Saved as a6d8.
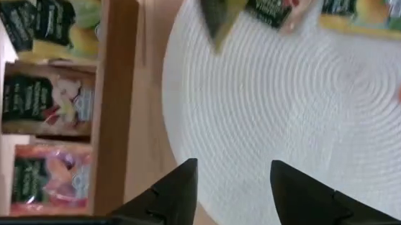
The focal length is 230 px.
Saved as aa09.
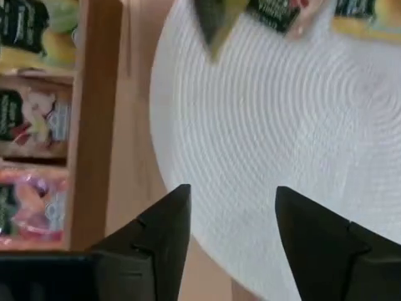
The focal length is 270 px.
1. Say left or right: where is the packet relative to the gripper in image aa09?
Left.
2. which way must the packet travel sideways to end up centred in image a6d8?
Right.
